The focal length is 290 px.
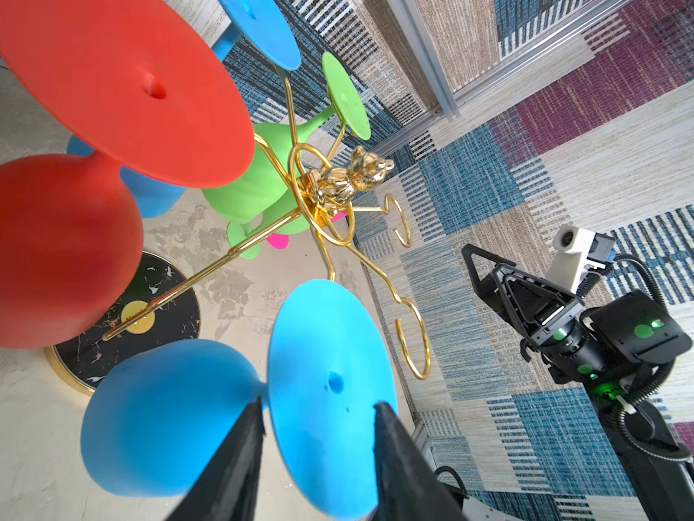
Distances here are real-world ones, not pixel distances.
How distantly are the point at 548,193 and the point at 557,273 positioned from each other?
0.40m

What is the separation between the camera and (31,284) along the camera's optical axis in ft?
0.38

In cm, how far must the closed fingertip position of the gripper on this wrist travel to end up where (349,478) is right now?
2.1

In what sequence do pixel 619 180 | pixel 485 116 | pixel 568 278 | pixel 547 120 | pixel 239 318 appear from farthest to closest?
pixel 485 116
pixel 547 120
pixel 619 180
pixel 239 318
pixel 568 278

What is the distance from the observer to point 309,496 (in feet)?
0.27

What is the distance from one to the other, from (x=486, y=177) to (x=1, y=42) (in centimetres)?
85.5

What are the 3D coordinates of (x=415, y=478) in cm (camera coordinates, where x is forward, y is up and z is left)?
(6.5, -4.3, -1.4)

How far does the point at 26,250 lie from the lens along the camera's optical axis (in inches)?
4.28

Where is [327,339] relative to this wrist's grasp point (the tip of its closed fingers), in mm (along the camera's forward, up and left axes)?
(19, 20, -2)

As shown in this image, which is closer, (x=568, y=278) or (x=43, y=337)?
(x=43, y=337)

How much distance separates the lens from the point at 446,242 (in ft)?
2.73

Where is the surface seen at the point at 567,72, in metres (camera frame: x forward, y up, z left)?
(0.696, 0.395, -0.491)

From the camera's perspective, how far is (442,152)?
0.83 metres

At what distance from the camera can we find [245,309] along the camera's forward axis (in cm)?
46.6

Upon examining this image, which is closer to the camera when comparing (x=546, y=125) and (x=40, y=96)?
(x=40, y=96)

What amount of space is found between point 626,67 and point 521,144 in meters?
0.21

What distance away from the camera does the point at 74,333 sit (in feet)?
0.52

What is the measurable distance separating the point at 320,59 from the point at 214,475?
607 mm

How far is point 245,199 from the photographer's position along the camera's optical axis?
29.0cm

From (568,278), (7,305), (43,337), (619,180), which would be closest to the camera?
(7,305)

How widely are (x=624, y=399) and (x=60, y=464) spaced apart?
0.59 m

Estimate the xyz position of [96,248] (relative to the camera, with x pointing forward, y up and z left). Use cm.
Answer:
(12.3, 0.5, 11.6)

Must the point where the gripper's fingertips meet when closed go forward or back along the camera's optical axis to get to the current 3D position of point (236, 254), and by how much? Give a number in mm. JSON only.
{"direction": "forward", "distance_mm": 96}

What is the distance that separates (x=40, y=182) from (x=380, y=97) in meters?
0.70

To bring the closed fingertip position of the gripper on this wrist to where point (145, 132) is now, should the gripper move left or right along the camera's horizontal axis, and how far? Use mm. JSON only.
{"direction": "left", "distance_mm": 48}

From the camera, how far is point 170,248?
15.31 inches

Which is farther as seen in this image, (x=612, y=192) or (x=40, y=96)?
(x=612, y=192)
